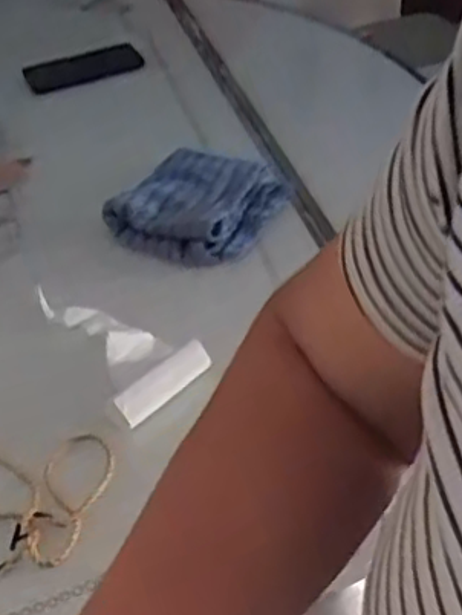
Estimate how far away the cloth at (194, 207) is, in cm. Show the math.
Edges: (106, 200), (262, 229)
Real size: about 19.1 cm
Apparent size = sqrt((262 - 106)^2 + (229 - 200)^2) = 159 px
Focal length: about 870 px
Distance from the camera = focal length * real size / apparent size = 870 * 19.1 / 159 = 104.5 cm
